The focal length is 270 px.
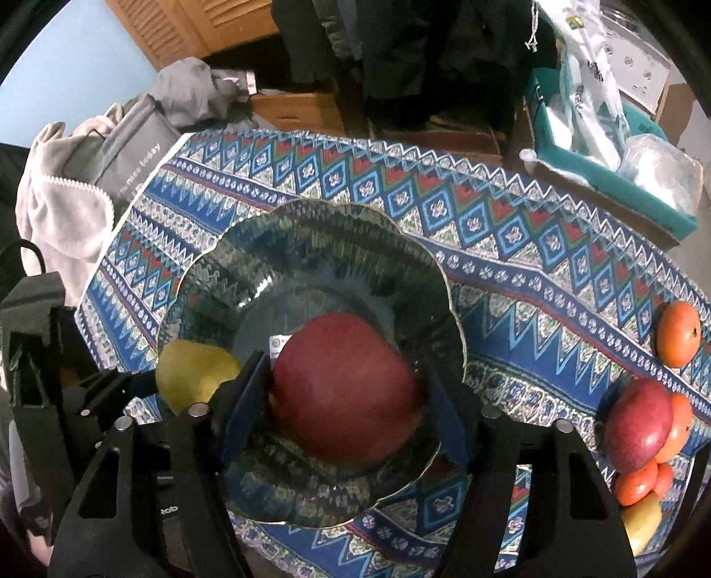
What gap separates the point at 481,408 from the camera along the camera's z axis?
0.074 metres

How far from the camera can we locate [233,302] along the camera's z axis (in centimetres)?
24.6

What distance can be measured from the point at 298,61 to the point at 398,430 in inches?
23.77

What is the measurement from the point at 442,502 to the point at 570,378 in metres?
0.128

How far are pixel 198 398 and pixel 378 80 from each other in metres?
0.479

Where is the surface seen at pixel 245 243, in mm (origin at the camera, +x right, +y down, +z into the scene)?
(-90, -41, 240)

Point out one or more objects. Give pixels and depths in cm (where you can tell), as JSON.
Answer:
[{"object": "large red apple", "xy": [347, 387], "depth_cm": 8.0}, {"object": "yellow-green pear", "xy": [191, 374], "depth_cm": 14.3}, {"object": "yellow fruit", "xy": [640, 520]}, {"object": "tablecloth", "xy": [533, 285], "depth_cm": 16.5}]

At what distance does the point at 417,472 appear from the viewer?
0.376 ft

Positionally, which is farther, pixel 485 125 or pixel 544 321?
pixel 485 125

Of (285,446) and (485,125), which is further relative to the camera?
(485,125)

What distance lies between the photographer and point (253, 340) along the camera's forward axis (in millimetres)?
233

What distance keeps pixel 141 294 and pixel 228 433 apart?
0.331 metres

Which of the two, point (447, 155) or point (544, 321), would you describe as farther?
point (447, 155)

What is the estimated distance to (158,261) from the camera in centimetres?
30.9

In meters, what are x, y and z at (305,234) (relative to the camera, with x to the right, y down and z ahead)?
(-0.032, -0.045, 0.227)

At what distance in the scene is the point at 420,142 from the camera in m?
0.595

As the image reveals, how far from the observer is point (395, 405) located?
0.278 feet

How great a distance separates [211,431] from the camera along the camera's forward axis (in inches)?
2.64
